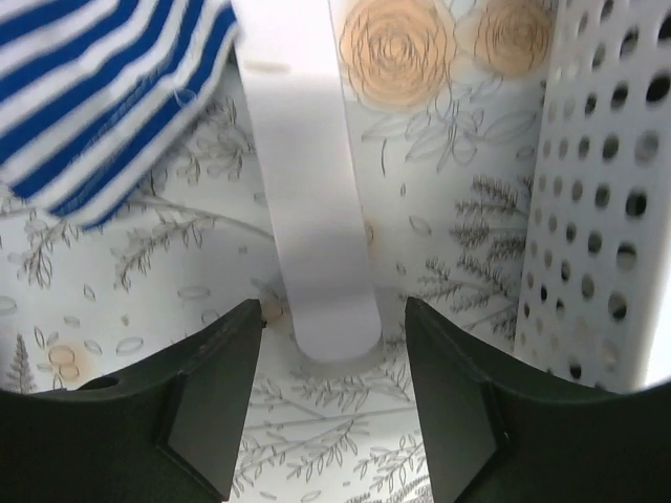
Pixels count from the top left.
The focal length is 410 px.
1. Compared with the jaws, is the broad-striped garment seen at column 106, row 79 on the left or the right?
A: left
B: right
A
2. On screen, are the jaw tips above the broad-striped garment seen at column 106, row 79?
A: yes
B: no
B
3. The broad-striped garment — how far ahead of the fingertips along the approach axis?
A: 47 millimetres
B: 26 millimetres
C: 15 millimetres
B
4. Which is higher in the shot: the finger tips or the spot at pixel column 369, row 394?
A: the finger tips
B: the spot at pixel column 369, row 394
A
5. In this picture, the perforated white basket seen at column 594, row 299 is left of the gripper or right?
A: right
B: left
A
